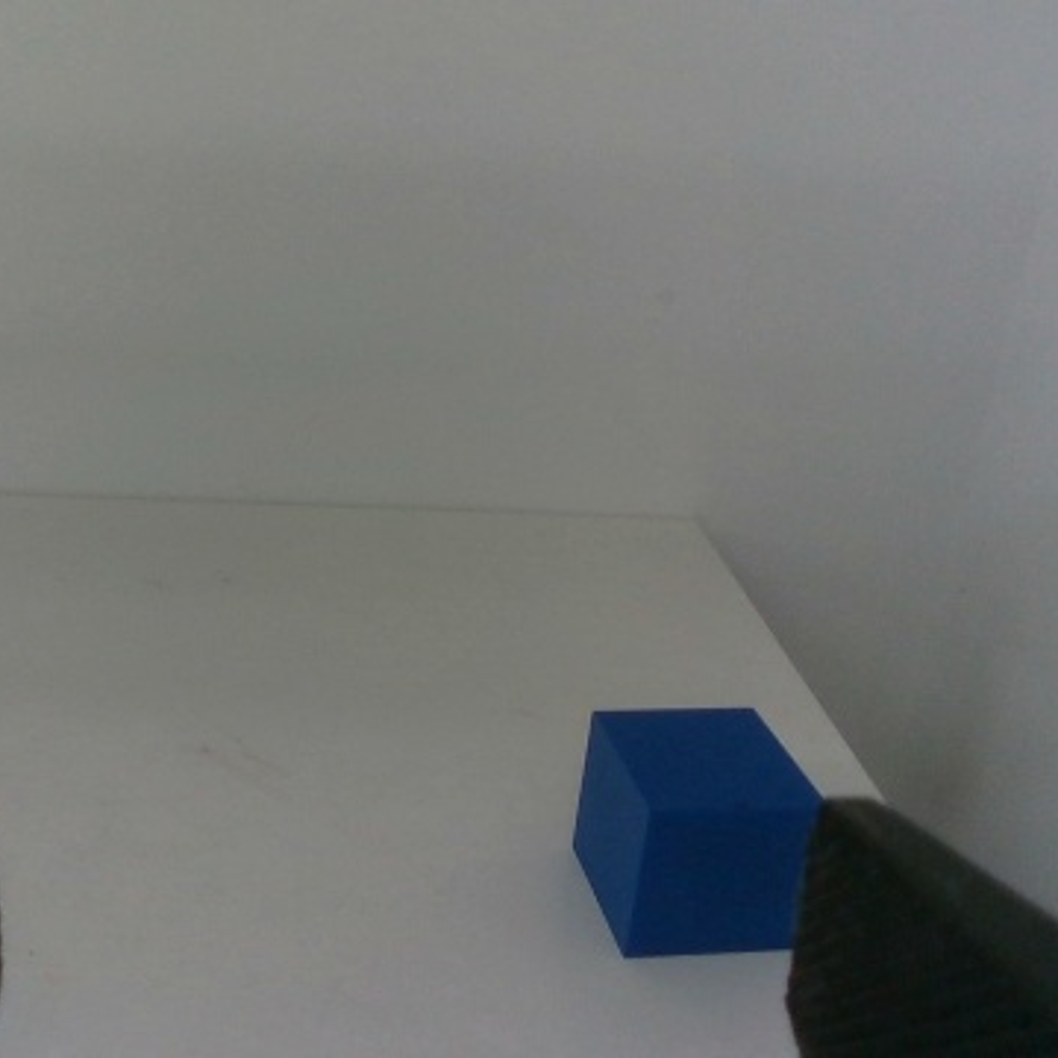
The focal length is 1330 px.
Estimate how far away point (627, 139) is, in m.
0.602
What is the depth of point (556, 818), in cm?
43.7
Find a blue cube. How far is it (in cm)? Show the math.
Location: (697, 806)
Opposite edges: (692, 709), (700, 950)
Size in the image = √((700 − 692)² + (950 − 709)²) = 241 px
Physical size ≈ 6.8 cm
Distance = focal length × physical size / size in the image = 1330 × 6.8 / 241 = 37.5 cm
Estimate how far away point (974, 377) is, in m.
0.651
